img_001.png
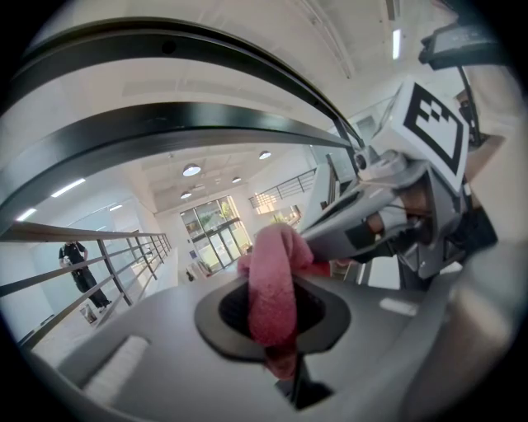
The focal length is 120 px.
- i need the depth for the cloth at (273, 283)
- 0.07 m
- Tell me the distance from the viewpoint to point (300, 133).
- 0.18 m
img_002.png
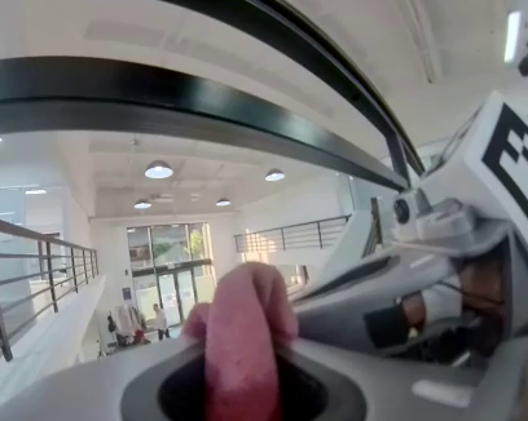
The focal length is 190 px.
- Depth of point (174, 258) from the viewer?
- 6.97 m
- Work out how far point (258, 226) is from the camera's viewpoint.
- 7.58 m
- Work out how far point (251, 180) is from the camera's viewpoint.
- 7.23 m
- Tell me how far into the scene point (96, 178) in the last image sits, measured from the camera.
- 4.69 m
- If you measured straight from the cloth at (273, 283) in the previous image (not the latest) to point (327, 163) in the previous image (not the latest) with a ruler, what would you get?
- 5.15 m
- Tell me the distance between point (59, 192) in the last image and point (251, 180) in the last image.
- 5.88 m
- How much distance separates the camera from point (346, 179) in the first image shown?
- 4.52 m
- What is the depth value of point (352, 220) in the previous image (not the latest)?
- 0.08 m
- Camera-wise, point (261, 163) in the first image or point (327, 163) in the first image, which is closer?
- point (327, 163) in the first image
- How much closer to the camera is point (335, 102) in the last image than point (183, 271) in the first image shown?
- 1.14 m
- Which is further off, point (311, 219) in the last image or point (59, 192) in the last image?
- point (311, 219) in the last image
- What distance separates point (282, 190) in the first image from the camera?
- 6.20 m
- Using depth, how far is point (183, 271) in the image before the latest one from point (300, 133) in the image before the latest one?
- 7.45 m
